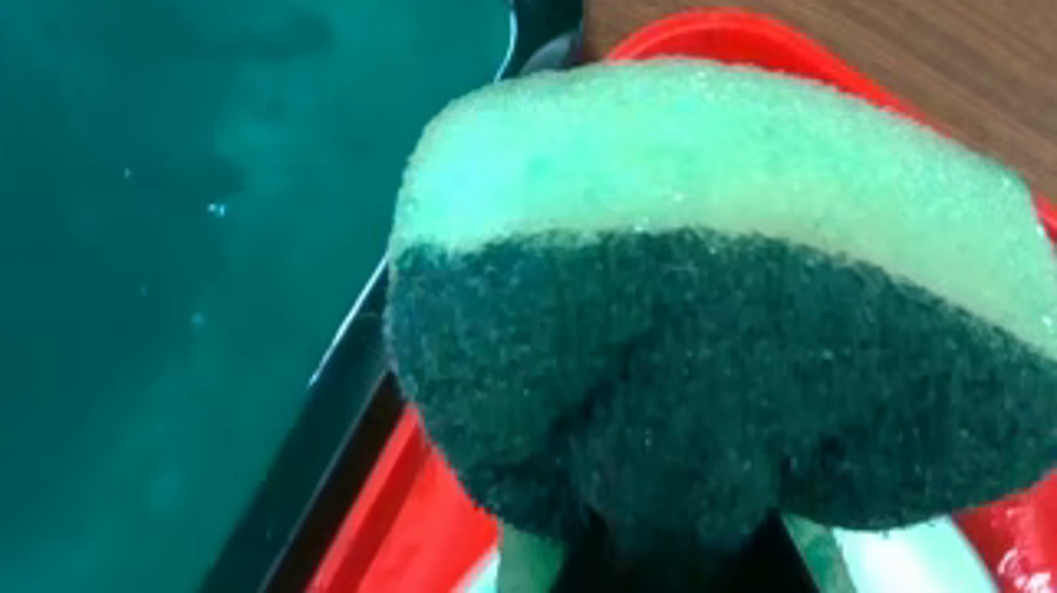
**Question:** Which way should the camera pan to push the sponge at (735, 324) out of the frame as quickly as possible: right or left?
**Answer:** left

**Question:** Taking max over x of the image's centre point and the sponge, which would be picked, the object or the centre?
**Answer:** the object

